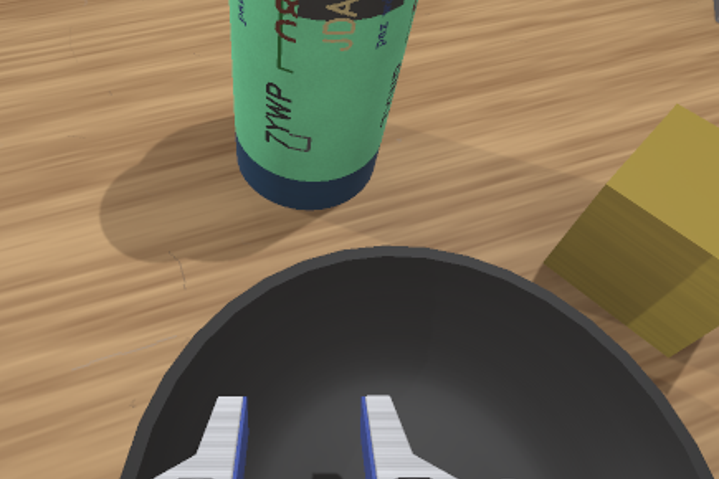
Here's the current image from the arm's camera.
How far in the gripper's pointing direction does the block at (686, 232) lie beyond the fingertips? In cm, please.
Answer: Estimated 3.0cm.
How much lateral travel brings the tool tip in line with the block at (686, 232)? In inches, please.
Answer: It's 3.5in to the right.
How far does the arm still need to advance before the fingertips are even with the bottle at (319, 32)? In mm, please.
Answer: That'd be 36mm.
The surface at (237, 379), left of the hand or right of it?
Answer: Looks like left.
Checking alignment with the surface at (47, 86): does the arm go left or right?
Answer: Confirmed: left.
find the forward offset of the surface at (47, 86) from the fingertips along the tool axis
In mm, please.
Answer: 110mm from the fingertips.
